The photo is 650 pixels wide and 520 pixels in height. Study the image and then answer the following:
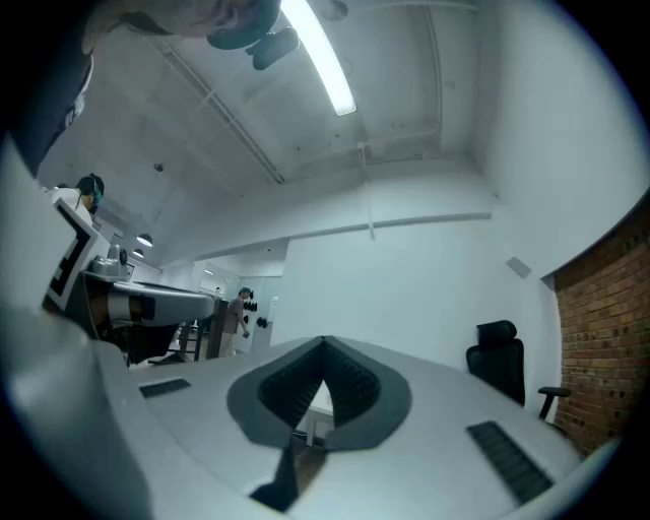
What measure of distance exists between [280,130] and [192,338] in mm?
3272

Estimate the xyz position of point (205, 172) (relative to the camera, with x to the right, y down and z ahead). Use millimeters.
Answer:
(-2535, -1853, 2420)

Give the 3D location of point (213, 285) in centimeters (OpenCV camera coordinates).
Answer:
(-351.8, 76.8, 407.4)

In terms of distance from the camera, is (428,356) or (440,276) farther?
(440,276)

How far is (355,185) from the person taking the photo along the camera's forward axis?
1.82 m

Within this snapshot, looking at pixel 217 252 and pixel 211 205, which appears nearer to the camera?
pixel 217 252

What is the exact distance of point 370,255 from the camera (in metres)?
1.42

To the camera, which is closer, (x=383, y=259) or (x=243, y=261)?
(x=383, y=259)

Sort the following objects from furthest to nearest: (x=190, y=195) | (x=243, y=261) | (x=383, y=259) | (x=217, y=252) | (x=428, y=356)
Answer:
1. (x=243, y=261)
2. (x=190, y=195)
3. (x=217, y=252)
4. (x=383, y=259)
5. (x=428, y=356)

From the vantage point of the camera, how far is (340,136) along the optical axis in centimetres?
180.7

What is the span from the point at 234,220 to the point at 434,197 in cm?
326.3

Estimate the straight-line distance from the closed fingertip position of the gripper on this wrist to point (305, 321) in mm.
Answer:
1395

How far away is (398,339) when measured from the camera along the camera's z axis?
1.03 m

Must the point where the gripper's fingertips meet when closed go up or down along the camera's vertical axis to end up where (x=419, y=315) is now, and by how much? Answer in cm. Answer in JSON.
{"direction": "down", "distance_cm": 36.7}

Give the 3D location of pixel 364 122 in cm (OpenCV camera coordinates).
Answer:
(45.1, -171.8, 148.5)

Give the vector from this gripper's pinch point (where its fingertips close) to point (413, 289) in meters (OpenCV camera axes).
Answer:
(0.710, 0.183, 1.036)

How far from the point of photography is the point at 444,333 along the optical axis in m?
0.91

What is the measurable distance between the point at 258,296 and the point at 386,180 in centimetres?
408.4

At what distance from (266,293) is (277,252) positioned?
1.16m

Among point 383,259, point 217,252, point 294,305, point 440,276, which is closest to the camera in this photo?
point 440,276

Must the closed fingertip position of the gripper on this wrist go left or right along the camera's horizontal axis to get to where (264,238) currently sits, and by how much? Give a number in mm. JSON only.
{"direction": "left", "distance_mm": 880}

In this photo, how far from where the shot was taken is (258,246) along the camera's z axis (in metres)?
2.19

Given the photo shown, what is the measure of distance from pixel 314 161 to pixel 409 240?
1.90 metres

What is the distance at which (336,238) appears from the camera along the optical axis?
1651 mm

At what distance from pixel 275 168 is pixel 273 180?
246mm

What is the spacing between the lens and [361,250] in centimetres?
147.7

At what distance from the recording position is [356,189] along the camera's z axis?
1.78 m
